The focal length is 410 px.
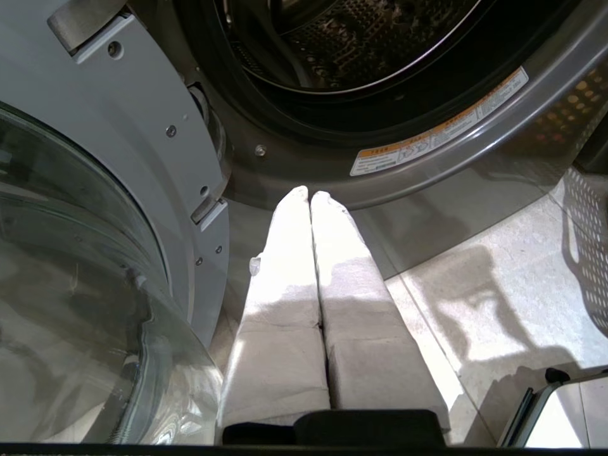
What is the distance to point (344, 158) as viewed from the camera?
496 millimetres

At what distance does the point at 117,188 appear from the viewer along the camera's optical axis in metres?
0.236

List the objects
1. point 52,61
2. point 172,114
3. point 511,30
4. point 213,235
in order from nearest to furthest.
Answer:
point 52,61, point 172,114, point 213,235, point 511,30

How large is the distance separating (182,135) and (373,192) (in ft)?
1.041

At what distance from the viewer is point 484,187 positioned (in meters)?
0.649

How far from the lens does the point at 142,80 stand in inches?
8.61

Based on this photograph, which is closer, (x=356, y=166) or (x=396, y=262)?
(x=356, y=166)

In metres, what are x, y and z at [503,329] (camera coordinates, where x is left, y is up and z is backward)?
(-0.338, -0.172, -0.725)

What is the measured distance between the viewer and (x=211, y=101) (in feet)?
1.179

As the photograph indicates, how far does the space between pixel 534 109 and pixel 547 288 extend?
35.9cm

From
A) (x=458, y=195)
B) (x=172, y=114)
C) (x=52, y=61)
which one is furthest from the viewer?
(x=458, y=195)

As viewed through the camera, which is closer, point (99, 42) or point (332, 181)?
point (99, 42)

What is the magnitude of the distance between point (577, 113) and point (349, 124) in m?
0.350

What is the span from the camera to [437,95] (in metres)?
0.511

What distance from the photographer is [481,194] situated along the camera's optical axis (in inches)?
26.07

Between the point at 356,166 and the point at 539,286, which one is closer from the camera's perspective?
the point at 356,166

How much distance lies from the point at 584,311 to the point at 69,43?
82.2cm

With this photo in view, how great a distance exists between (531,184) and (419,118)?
348 millimetres

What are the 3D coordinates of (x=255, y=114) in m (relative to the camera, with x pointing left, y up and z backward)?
(0.046, 0.107, -0.389)

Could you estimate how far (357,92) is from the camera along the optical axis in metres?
0.522

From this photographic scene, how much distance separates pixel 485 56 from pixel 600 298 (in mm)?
487

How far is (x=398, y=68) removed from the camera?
1.824 ft

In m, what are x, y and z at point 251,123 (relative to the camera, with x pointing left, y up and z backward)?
(0.051, 0.102, -0.398)
